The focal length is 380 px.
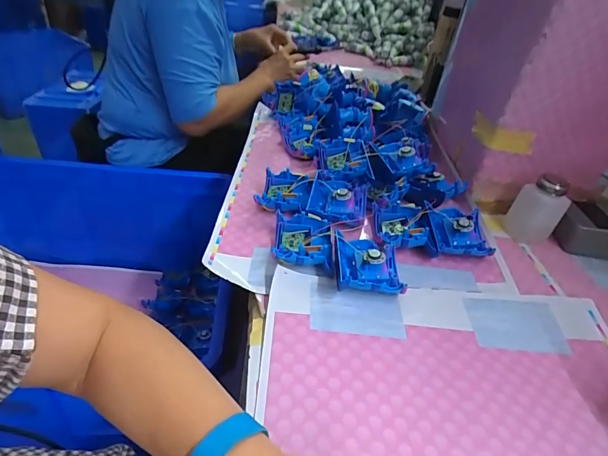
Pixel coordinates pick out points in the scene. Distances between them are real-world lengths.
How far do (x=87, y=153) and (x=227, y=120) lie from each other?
0.383m

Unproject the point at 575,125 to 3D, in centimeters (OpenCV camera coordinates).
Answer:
(39.4, -14.8, 55.3)

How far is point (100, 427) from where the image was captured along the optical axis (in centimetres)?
57.5

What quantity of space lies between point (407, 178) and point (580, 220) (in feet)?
0.833

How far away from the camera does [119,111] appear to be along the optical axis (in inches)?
34.64

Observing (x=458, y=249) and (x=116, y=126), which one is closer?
(x=458, y=249)

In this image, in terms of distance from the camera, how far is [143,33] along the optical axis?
0.750 metres

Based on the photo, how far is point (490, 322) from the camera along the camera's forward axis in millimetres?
455

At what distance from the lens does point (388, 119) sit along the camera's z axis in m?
0.772

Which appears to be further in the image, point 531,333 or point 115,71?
point 115,71

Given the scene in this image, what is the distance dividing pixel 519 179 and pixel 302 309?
42.4 cm

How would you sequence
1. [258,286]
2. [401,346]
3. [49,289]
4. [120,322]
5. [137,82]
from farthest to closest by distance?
[137,82] → [258,286] → [401,346] → [120,322] → [49,289]

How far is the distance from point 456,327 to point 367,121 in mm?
437

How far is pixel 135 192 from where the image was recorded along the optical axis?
0.849 m

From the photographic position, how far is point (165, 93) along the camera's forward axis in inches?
31.68

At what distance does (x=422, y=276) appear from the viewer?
511 mm

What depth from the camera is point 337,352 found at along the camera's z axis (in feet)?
1.315

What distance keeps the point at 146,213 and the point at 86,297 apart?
64.2cm

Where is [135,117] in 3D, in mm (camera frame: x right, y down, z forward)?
(-388, -254, 866)

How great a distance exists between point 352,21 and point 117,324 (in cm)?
166.0

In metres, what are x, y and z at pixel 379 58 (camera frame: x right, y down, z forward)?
(0.279, -0.623, 1.392)

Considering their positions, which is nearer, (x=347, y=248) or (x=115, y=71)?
(x=347, y=248)

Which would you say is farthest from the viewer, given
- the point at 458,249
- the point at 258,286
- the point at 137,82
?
the point at 137,82
